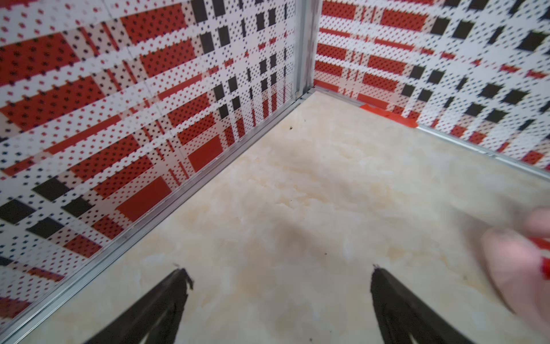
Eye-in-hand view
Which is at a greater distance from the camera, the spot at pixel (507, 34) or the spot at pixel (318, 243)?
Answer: Farther: the spot at pixel (507, 34)
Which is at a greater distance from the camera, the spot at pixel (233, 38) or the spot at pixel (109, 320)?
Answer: Farther: the spot at pixel (233, 38)
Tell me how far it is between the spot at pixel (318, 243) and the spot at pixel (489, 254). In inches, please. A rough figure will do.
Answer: My estimate is 7 inches.
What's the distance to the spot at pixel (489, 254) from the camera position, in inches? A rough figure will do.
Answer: Somewhere near 8 inches.
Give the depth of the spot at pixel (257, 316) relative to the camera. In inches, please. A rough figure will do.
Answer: Around 7 inches.
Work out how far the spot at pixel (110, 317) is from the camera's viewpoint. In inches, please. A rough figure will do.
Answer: 7 inches, roughly.
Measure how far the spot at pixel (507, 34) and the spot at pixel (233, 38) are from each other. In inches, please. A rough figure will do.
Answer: The distance is about 15 inches.
